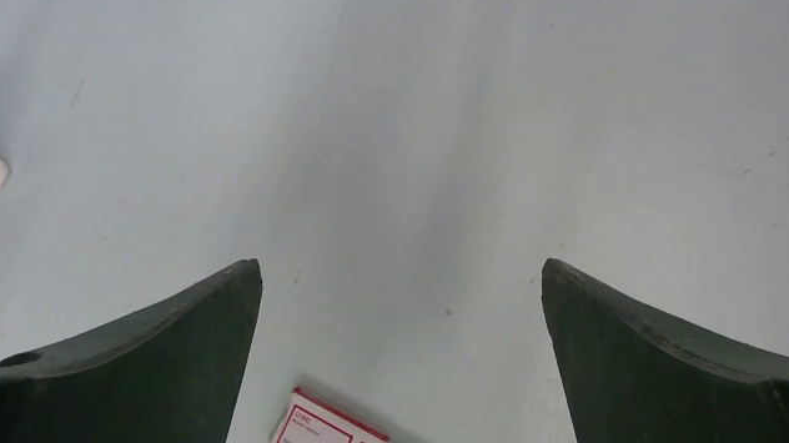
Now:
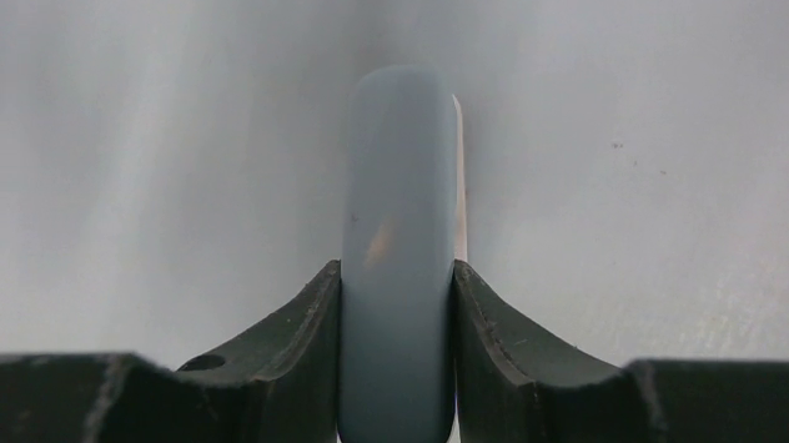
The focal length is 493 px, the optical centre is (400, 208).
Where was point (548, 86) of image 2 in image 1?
[159, 156]
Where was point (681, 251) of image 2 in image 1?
[205, 223]
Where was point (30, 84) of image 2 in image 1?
out of view
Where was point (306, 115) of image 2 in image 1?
[53, 169]
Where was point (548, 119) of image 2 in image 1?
[158, 169]
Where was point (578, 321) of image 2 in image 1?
[163, 258]
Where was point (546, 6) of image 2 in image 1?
[161, 124]
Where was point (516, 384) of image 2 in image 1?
on the gripper
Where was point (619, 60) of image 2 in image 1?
[186, 145]
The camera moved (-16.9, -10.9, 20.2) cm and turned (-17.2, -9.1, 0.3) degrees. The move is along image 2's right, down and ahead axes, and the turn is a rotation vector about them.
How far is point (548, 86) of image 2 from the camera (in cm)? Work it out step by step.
In image 1: (159, 156)
Lens distortion: small
With the camera's turn undone = (159, 156) rotated by (17.2, 9.1, -0.3) degrees = (235, 6)
Shift in x = 235 - 548 = -313 px
Pixels from centre = 235 - 400 = -165 px
Depth = (focal length * move right - pixels from centre * move ahead) / shift = (493 * (-16.9) - (-165) * 20.2) / (-313) = (-8331.7 - (-3333)) / (-313) = -4998.7 / (-313) = 16.0 cm
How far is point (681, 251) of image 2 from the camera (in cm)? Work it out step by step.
In image 1: (205, 223)
Lens distortion: small
With the camera's turn undone = (205, 223) rotated by (17.2, 9.1, -0.3) degrees = (286, 75)
Shift in x = 286 - 681 = -395 px
Pixels from centre = 286 - 400 = -114 px
Depth = (focal length * move right - pixels from centre * move ahead) / shift = (493 * (-16.9) - (-114) * 20.2) / (-395) = (-8331.7 - (-2302.8)) / (-395) = -6028.9 / (-395) = 15.3 cm
